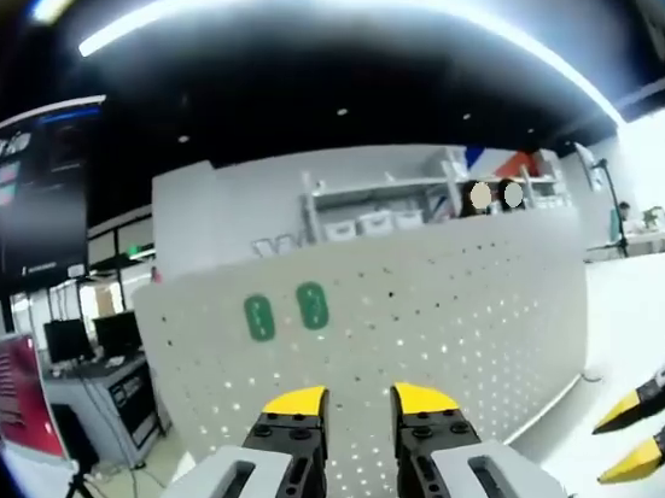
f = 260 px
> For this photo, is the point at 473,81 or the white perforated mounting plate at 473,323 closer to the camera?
The white perforated mounting plate at 473,323.
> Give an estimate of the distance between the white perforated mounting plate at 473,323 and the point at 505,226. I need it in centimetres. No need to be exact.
14 cm.
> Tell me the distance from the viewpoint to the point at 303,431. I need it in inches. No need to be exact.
3 in.
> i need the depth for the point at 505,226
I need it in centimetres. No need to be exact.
29 cm.
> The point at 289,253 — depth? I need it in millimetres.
237 mm.
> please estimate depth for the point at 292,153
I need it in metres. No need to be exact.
2.87 m.
